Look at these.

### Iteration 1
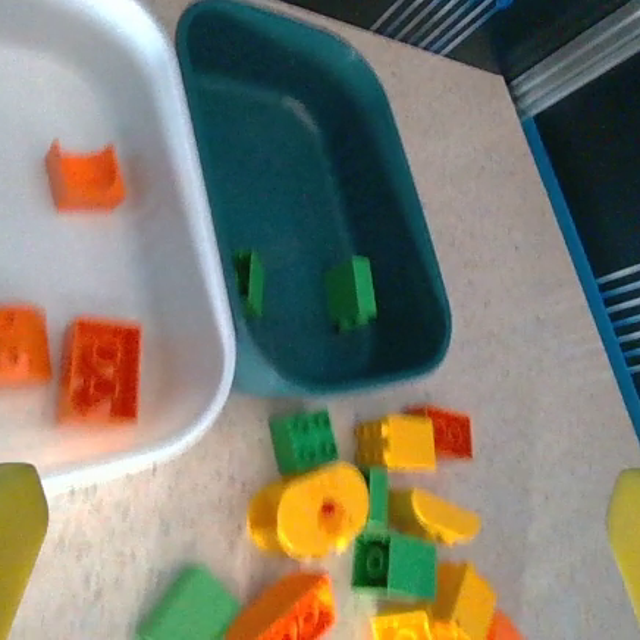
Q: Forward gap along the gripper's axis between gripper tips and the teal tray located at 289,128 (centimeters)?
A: 36.7 centimeters
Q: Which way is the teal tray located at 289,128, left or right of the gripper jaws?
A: Left

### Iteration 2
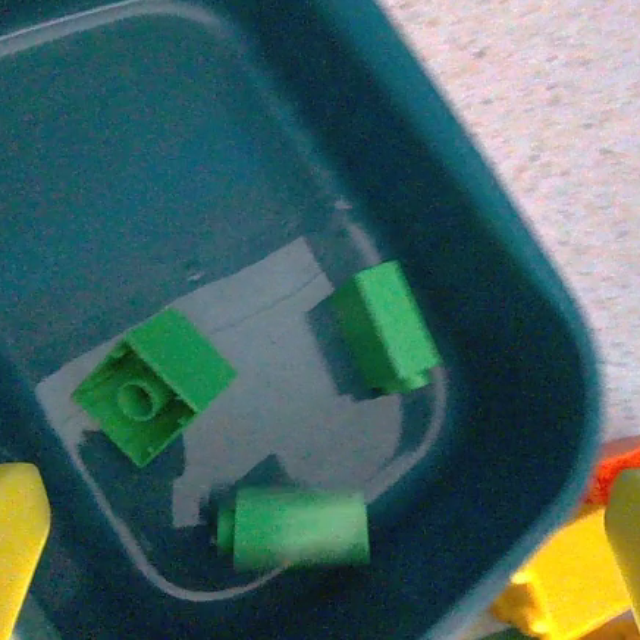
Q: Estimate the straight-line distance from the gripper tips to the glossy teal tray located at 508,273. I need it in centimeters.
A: 11.4 centimeters

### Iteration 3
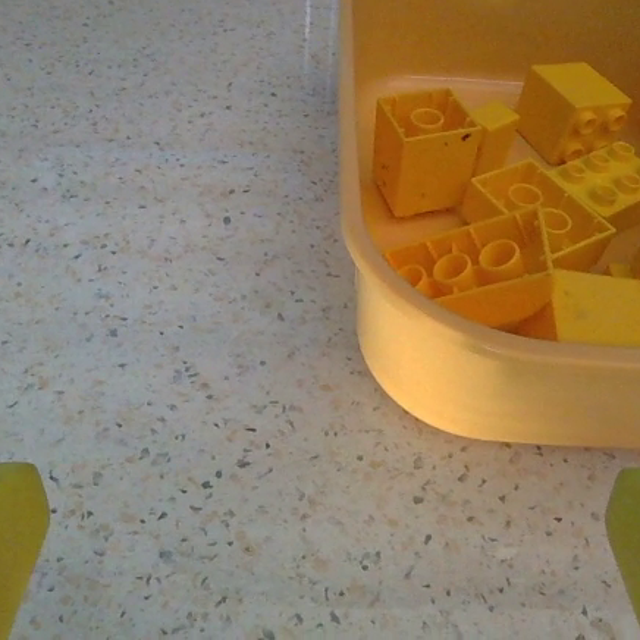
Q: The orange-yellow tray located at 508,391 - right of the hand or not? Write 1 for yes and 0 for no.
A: 1
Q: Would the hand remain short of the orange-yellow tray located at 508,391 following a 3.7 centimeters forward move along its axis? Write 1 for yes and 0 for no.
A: 1
